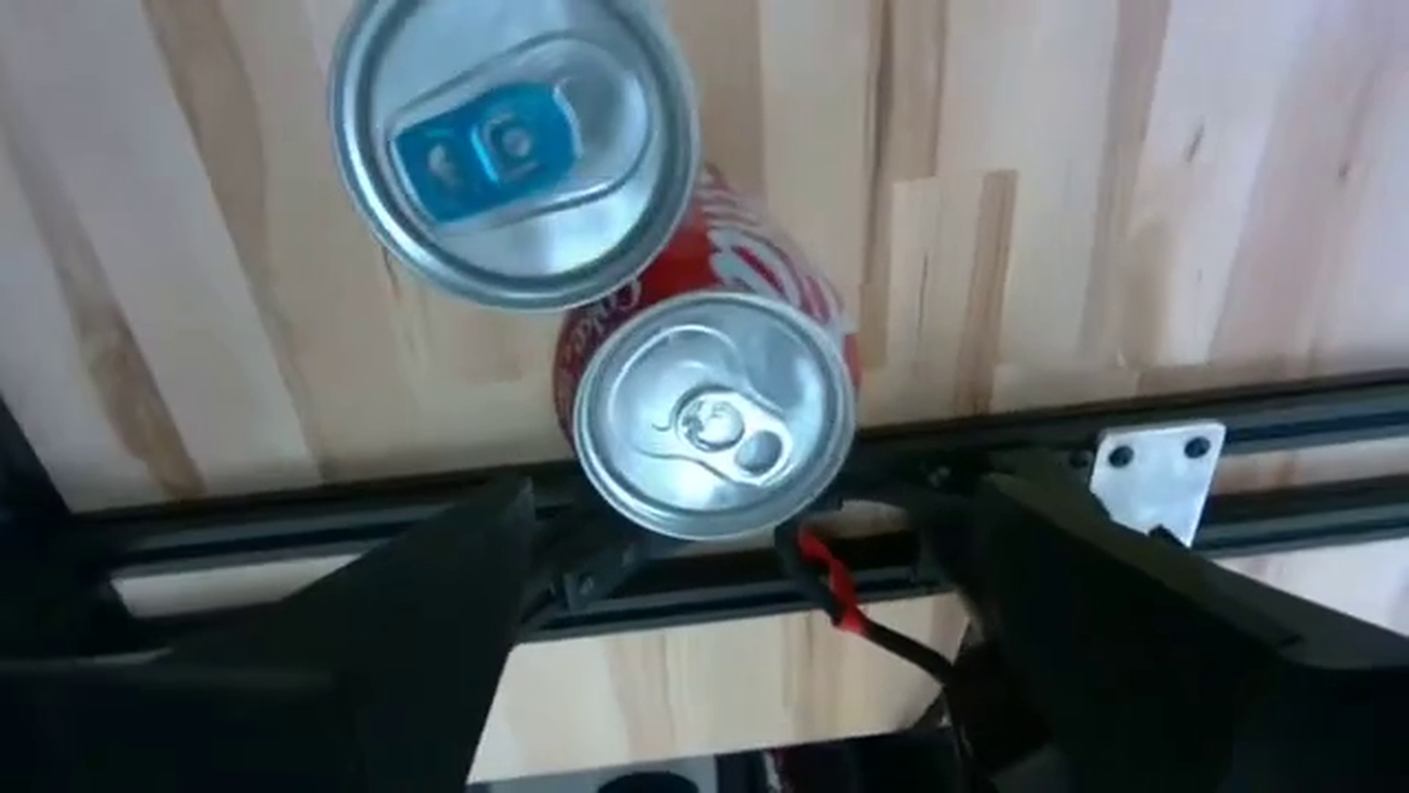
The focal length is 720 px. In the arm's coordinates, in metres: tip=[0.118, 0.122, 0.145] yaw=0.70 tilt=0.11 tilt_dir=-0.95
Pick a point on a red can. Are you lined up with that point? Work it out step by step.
Red can: at (710, 408)
Spot straight below the gripper: (756, 416)
Gap right in the image ≈ -0.009 m
Gap up in the image ≈ 0.002 m
Image right, in the arm's axes = (cos(yaw), sin(yaw)) = (cos(0.70), sin(0.70)) = (0.765, 0.644)
Image up, in the arm's axes = (-sin(yaw), cos(yaw)) = (-0.644, 0.765)
Move = gap right × image right + gap up × image up = -0.009 × (0.765, 0.644) + 0.002 × (-0.644, 0.765) = (-0.008, -0.004) m
New position = tip + move = (0.118, 0.122) + (-0.008, -0.004) = (0.110, 0.118) m
Distance to move = √((-0.008)² + (-0.004)²) = 0.009 m
Lined up (within 0.02 m)? 0.009 < 0.02, so yes
